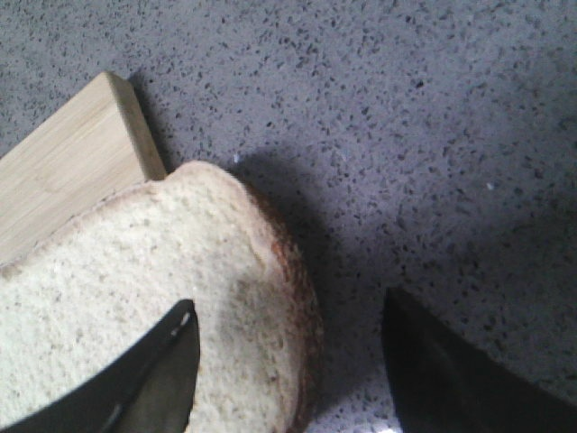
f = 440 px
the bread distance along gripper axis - 4.0 cm
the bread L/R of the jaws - Left
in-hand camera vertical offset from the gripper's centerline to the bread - Up: 0.9 cm
